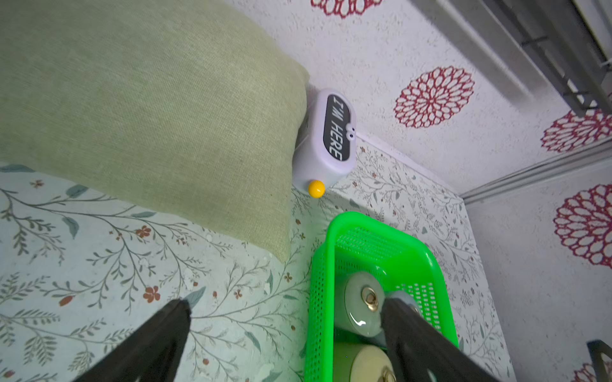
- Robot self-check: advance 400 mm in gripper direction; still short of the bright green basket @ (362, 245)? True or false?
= false
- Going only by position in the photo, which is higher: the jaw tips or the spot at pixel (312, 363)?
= the jaw tips
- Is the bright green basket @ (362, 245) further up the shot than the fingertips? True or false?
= true
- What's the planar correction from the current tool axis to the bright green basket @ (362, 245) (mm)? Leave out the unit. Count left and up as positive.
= -128, -179
